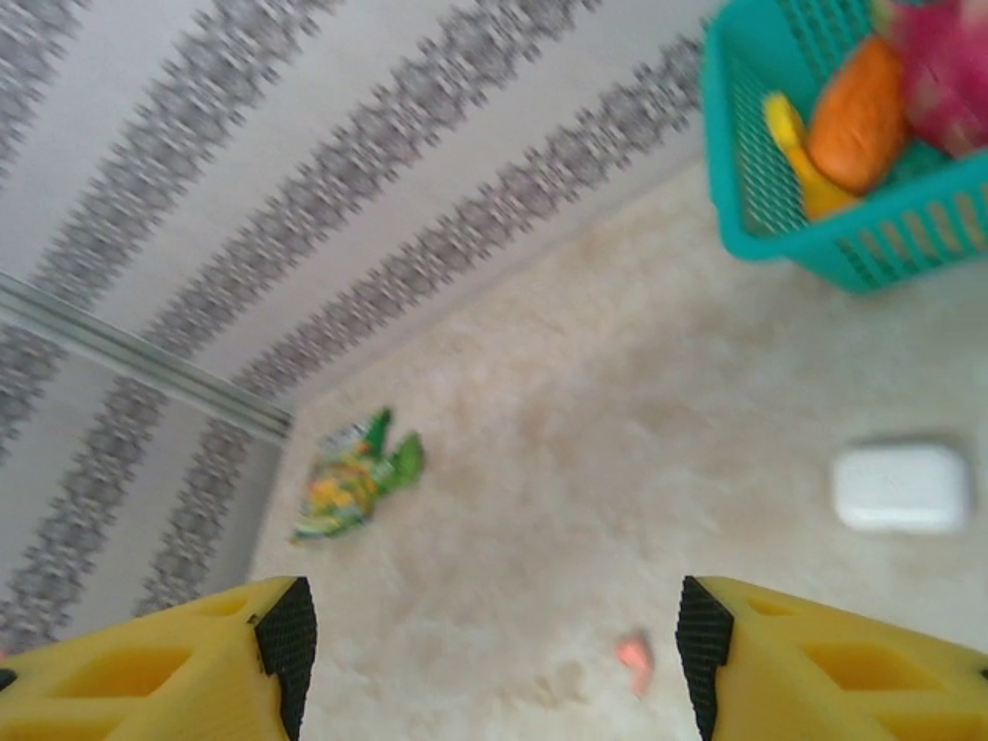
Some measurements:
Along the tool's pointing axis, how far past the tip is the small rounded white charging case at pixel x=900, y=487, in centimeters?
17.6
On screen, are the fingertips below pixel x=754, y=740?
no
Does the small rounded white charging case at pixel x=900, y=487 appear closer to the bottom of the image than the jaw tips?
no
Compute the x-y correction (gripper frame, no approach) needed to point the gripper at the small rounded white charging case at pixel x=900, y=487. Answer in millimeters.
right by 202, down by 107
